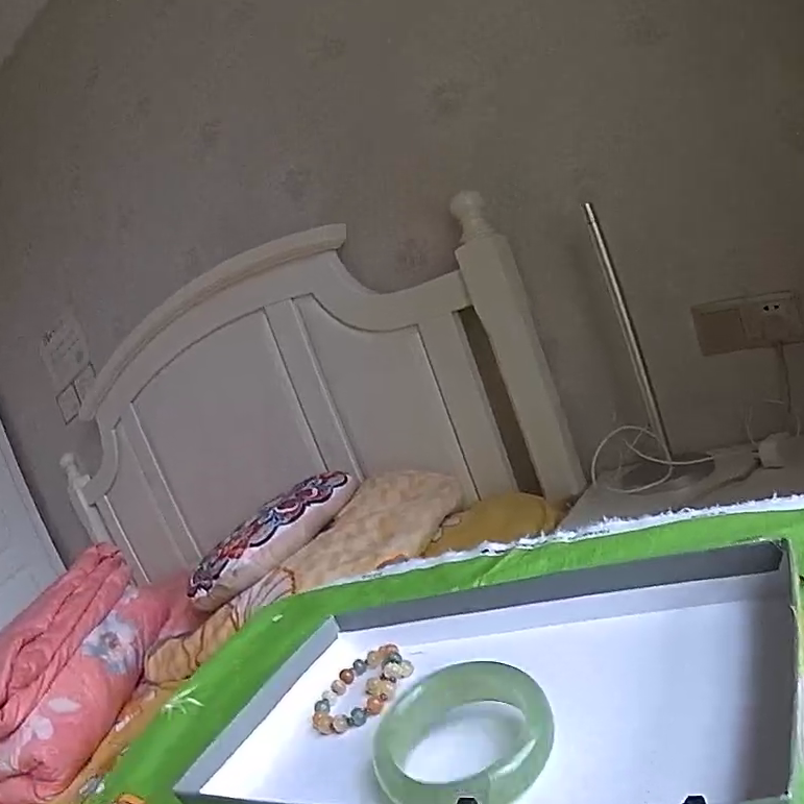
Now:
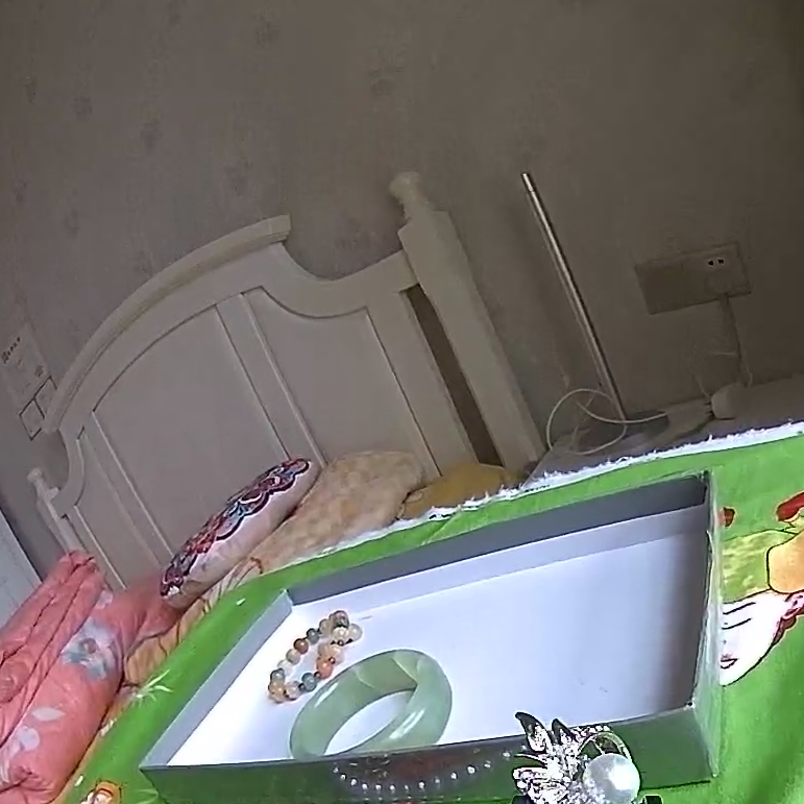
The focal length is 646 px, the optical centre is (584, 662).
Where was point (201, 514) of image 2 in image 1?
[235, 519]
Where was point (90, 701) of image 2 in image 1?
[107, 695]
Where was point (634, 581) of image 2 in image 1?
[705, 645]
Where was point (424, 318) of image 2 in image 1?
[475, 341]
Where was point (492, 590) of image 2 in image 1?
[555, 640]
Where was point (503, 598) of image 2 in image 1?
[567, 649]
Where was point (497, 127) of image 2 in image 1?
[562, 154]
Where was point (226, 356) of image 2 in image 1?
[272, 361]
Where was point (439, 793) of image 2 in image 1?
out of view
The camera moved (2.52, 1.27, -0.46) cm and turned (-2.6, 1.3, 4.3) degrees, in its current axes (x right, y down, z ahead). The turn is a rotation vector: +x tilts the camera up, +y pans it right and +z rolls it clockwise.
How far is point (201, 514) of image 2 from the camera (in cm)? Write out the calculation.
Match in image 1: (235, 519)
Lens distortion: too large to triangulate
Depth ≈ 133.3 cm
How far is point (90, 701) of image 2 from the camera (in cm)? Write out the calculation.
Match in image 1: (107, 695)
Lens distortion: too large to triangulate
Depth ≈ 93.3 cm
